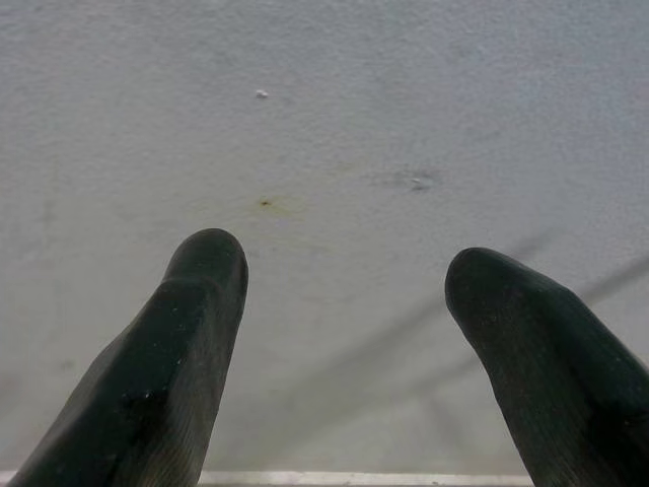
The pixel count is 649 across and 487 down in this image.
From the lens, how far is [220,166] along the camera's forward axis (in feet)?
0.650

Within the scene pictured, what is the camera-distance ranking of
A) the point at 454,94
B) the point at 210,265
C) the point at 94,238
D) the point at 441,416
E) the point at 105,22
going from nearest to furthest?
the point at 210,265, the point at 105,22, the point at 454,94, the point at 94,238, the point at 441,416

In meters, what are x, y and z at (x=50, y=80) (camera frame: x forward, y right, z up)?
(0.161, -0.105, 0.063)

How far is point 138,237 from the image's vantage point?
0.227 meters

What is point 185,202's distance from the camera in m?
0.211

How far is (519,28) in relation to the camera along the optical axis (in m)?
0.159

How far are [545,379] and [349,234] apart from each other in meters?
0.173

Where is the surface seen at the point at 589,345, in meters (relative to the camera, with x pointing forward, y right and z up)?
(0.064, 0.040, -0.015)

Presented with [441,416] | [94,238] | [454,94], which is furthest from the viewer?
[441,416]

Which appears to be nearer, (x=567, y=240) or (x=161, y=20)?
(x=161, y=20)

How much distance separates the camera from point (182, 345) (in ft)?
0.204

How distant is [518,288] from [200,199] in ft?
0.553

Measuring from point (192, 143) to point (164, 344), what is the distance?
5.62 inches

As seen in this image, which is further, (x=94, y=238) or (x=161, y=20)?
(x=94, y=238)

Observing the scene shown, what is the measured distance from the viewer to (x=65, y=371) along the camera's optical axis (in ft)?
1.058

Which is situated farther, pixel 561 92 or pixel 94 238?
pixel 94 238

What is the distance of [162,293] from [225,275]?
0.015 meters

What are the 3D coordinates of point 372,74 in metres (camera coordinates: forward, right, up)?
(0.169, 0.019, 0.069)

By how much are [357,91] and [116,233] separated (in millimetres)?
145

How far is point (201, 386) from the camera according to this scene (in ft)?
0.224

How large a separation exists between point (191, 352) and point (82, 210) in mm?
182

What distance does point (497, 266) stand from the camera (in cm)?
8.8

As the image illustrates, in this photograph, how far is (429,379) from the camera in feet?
1.202
